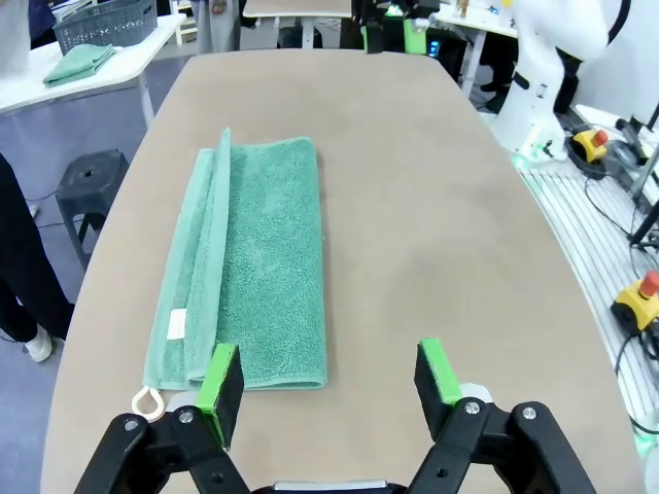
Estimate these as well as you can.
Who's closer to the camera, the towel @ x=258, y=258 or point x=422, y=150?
the towel @ x=258, y=258
